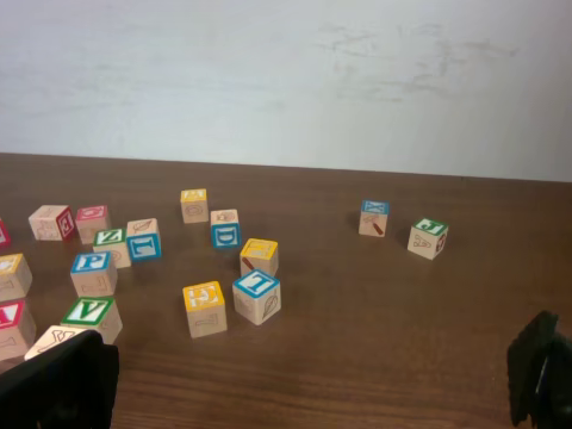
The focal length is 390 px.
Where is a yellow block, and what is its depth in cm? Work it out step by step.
Pixel: (201, 296)
Edges: (185, 300), (221, 292)
Size in pixels = sqrt((221 - 185)^2 + (300 - 292)^2) = 37 px
Physical size ≈ 2.9 cm
Distance = focal length * physical size / size in pixels = 390 * 2.9 / 37 = 30.6 cm
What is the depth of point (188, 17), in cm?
54.6
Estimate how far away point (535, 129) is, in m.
0.574
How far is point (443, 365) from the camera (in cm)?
30.0
